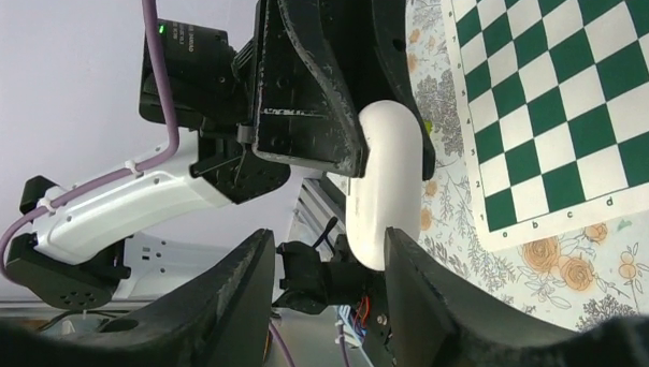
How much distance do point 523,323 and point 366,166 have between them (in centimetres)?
10.8

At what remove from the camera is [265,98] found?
230mm

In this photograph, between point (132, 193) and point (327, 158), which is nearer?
point (327, 158)

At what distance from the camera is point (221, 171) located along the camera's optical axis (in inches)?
14.57

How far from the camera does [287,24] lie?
0.695 feet

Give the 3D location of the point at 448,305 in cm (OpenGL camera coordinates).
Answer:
(2.2, -2.2, -8.3)

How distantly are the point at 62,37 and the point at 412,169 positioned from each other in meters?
0.72

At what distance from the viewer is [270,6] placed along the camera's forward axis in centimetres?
22.7

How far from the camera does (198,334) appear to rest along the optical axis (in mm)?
71

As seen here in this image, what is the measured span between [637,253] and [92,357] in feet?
1.30

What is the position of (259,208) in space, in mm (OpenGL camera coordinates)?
(-130, -50, -936)

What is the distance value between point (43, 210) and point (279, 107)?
305 mm

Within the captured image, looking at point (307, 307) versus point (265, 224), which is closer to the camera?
point (307, 307)

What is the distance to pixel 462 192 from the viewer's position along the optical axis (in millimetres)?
520

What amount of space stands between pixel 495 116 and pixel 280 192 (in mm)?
537

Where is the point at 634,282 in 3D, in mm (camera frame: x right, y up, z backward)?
(232, -74, -343)

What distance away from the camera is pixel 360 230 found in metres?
0.18

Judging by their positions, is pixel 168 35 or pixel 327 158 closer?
pixel 327 158

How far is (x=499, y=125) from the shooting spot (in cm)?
48.0

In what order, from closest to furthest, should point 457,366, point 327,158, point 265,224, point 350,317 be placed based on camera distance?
point 457,366 < point 327,158 < point 350,317 < point 265,224

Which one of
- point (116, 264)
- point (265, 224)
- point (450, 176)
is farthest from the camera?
point (265, 224)

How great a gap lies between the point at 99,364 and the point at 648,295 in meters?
0.39

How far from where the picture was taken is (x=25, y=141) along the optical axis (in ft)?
2.43
